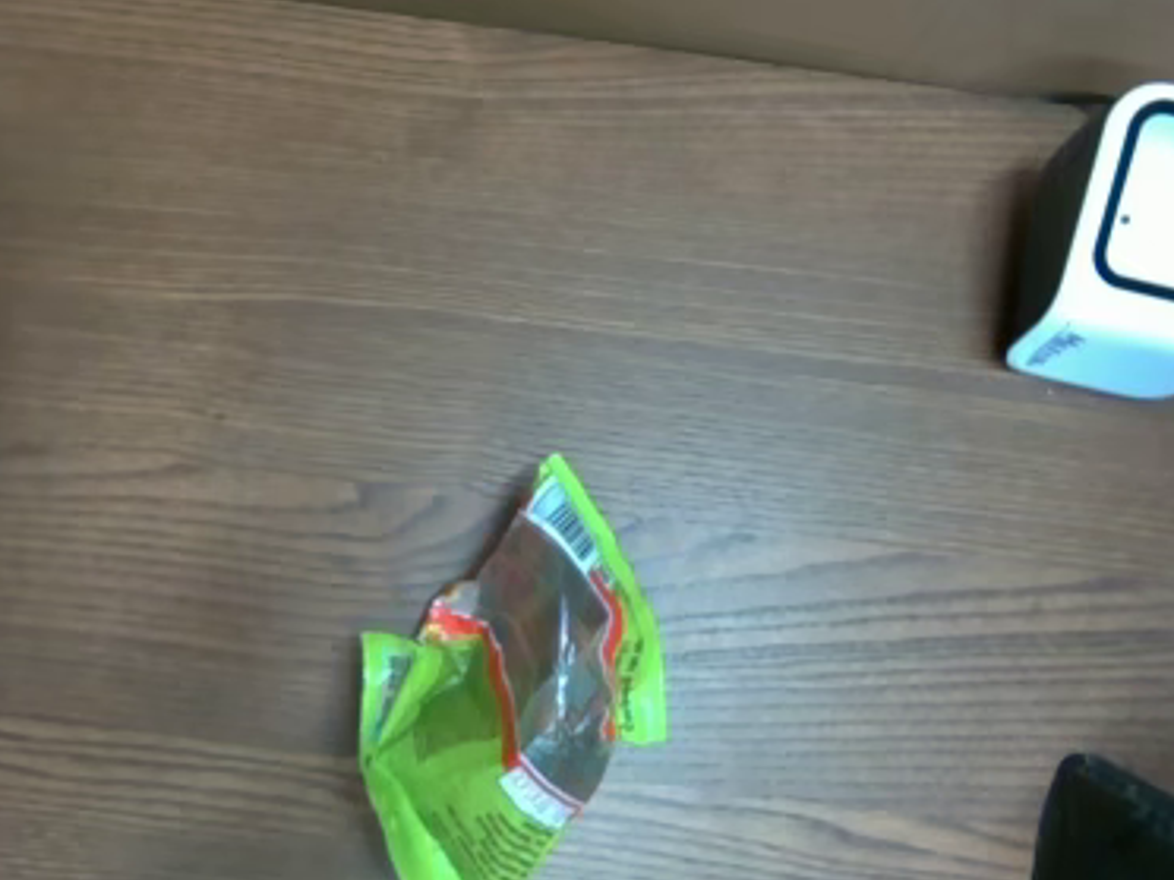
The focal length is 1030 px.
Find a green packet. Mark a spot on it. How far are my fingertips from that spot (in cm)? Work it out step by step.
Where the fingertips would meet: pixel (479, 811), depth ≈ 9.5 cm
Green packet: pixel (506, 698), depth ≈ 40.4 cm
Ahead = object depth − fingertip depth = 40.4 − 9.5 = 30.9 cm
Right of the fingertips ≈ 0.8 cm
Down from the fingertips ≈ 6.5 cm
Straight-line distance = √(ahead² + right² + down²) = √(30.9² + 0.8² + 6.5²) = 31.6 cm
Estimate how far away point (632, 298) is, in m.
0.513
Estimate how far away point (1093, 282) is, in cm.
45.6
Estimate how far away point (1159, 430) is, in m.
0.509
